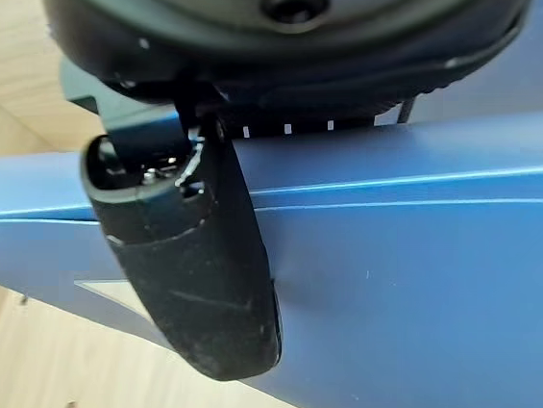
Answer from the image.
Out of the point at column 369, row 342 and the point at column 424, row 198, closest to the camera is the point at column 424, row 198.
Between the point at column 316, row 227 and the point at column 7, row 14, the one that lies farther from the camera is the point at column 7, row 14.
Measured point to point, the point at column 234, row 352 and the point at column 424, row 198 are 6.9 cm apart.
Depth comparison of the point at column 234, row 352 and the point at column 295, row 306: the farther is the point at column 295, row 306.
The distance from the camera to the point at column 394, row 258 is 8.9 cm.
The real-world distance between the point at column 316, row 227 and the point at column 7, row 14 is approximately 35.9 cm.
